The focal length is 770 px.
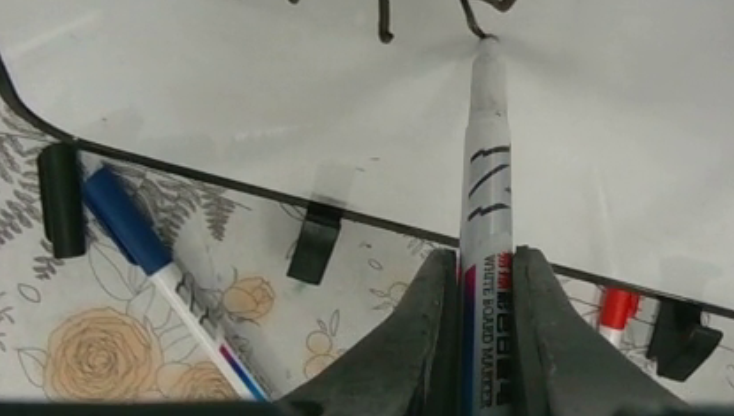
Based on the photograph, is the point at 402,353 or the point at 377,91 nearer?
the point at 402,353

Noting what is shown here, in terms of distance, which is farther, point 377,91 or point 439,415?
point 377,91

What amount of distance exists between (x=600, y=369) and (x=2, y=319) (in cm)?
26.9

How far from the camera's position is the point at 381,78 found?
208mm

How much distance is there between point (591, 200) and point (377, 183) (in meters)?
0.07

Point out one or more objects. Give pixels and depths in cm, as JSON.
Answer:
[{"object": "whiteboard marker", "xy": [483, 181], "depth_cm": 14.8}]

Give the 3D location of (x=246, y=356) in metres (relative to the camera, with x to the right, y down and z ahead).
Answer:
(-0.044, 0.057, 0.306)

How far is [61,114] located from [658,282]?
0.22m

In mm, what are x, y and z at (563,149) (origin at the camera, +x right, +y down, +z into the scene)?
(58, -17, 219)

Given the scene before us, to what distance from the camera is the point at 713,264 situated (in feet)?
0.86

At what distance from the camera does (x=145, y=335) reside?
30.4cm

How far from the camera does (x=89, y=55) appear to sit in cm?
23.0

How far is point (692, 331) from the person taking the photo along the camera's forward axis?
11.21 inches

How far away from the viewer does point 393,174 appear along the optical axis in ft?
0.83

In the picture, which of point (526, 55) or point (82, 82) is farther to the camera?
point (82, 82)

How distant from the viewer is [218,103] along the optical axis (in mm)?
238

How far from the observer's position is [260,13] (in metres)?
0.20

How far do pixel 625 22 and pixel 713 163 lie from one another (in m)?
0.07
